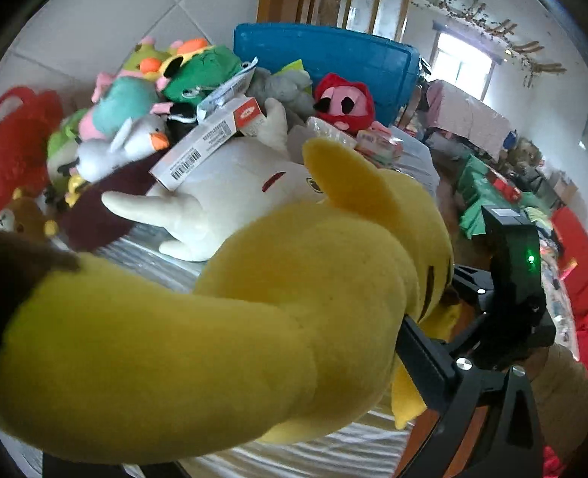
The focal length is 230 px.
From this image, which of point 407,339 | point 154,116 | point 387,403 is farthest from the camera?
point 154,116

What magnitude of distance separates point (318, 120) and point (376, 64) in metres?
0.32

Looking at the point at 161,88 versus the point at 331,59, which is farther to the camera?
the point at 331,59

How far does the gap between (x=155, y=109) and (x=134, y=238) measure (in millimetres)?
171

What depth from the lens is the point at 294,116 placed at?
1.045 feet

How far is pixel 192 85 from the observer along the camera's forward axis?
0.756ft

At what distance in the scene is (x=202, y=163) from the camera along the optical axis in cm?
21.7

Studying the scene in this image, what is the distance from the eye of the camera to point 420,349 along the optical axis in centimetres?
7.8

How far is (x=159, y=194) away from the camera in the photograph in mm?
201

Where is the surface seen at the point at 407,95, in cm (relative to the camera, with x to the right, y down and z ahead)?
(30.4, -38.6, 48.0)

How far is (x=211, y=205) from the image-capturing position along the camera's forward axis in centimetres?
20.2

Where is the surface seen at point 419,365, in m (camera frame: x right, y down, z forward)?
(0.053, 0.052, 0.076)

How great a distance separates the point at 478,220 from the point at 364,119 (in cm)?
192.5

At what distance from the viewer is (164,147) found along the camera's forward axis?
0.22 meters

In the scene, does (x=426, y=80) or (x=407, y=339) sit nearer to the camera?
(x=407, y=339)

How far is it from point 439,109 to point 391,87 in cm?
317.2

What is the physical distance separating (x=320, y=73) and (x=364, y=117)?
31.9cm

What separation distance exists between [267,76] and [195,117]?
0.15 meters

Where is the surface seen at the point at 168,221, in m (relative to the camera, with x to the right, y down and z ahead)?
(-0.118, -0.018, 0.197)

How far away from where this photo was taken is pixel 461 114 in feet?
8.02

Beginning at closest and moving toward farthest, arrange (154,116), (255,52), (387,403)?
(387,403), (154,116), (255,52)

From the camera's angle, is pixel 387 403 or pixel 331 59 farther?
pixel 331 59

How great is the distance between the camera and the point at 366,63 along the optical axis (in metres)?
0.45
